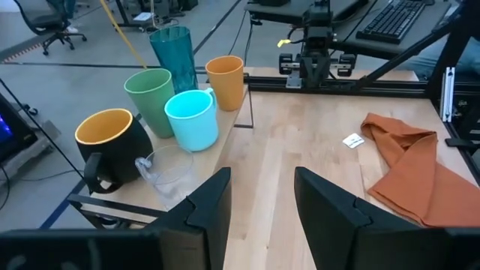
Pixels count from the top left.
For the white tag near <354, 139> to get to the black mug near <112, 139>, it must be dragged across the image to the left.
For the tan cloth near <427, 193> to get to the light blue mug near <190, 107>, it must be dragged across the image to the left.
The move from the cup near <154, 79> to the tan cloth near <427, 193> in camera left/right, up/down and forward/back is 54.8 cm to the right, 22.6 cm down and 3.3 cm forward.
